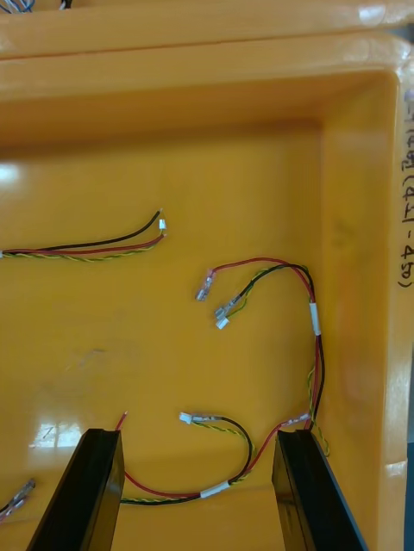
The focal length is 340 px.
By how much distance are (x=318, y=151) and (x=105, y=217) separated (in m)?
0.137

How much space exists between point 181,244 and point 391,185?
11.9 cm

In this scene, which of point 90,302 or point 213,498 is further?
point 213,498

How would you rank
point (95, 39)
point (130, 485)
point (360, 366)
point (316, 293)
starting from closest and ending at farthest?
point (95, 39), point (360, 366), point (316, 293), point (130, 485)

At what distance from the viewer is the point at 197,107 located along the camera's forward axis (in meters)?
0.165

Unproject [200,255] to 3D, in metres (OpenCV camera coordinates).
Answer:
(0.001, -0.013, 0.219)

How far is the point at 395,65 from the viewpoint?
0.456ft

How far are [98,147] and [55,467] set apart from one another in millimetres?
228

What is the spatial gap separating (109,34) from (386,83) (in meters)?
0.116

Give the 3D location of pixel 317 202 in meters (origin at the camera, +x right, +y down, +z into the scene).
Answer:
(0.075, -0.046, 0.216)

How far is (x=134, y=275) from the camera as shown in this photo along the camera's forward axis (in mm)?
218

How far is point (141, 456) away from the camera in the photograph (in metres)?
0.252

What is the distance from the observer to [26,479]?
0.249 m

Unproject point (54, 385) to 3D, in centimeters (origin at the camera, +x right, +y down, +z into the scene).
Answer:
(-9.9, 7.6, 23.2)

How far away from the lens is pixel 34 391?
0.762ft

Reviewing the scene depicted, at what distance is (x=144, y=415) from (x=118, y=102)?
20.1cm

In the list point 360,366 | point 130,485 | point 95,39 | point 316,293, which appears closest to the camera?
point 95,39

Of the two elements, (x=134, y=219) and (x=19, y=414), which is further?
(x=19, y=414)

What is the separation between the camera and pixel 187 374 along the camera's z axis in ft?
0.781

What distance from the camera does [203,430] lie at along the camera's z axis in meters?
0.250

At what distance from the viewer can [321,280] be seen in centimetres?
22.7

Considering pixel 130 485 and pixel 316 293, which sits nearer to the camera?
pixel 316 293

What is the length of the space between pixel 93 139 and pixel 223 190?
0.082 metres
